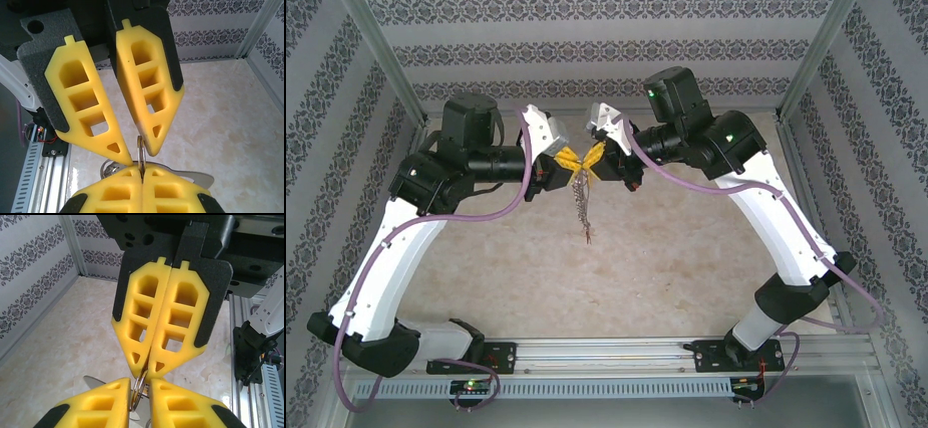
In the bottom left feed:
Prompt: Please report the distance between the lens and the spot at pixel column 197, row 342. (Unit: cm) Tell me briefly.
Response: The range from the camera to the spot at pixel column 197, row 342 is 8.3 centimeters.

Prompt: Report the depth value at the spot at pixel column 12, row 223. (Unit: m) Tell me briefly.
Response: From the lens, the spot at pixel column 12, row 223 is about 0.554 meters away.

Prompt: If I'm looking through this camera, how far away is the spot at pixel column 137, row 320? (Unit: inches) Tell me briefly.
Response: Along the camera's viewing axis, the spot at pixel column 137, row 320 is 3.6 inches out.

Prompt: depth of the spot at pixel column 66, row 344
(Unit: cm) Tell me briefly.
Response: Along the camera's viewing axis, the spot at pixel column 66, row 344 is 61.0 centimeters out.

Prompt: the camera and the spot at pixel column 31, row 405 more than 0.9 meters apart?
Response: No

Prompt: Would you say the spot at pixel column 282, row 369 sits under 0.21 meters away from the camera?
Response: No

